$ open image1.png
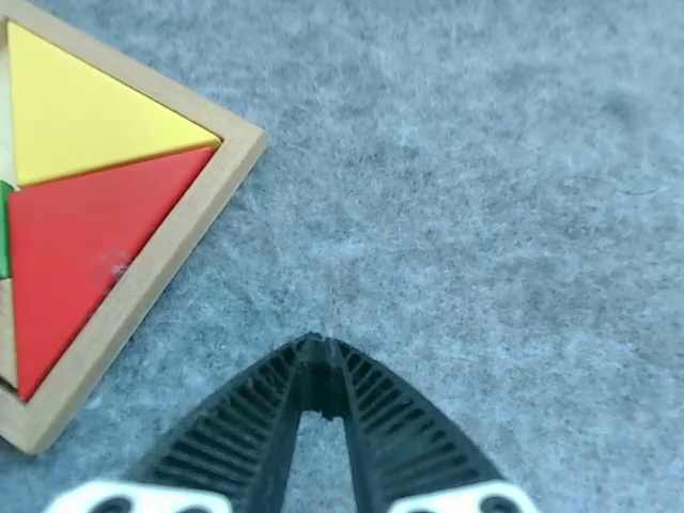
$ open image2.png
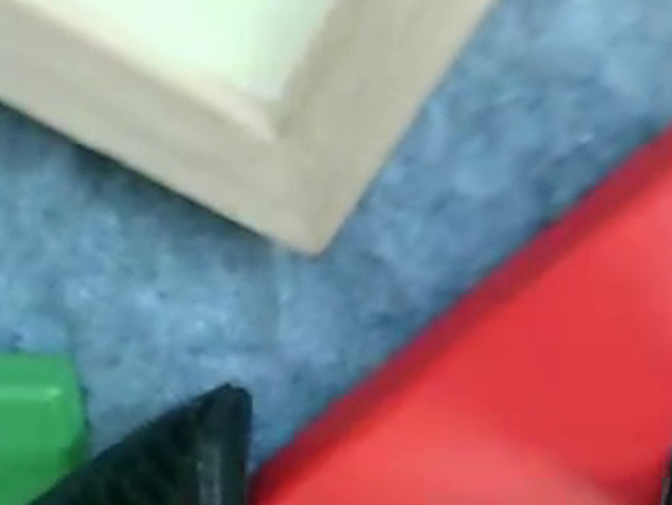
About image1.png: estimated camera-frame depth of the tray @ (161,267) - 0.150 meters.
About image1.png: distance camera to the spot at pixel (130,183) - 0.158 meters.
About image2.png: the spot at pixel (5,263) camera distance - 0.102 meters.
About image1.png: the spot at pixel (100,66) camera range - 0.172 meters.
